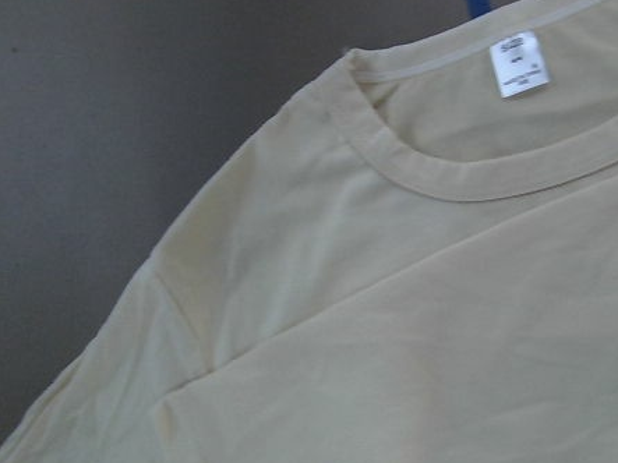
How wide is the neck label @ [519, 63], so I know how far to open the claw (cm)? about 2.1cm
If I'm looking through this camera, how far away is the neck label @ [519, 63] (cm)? about 28.6cm
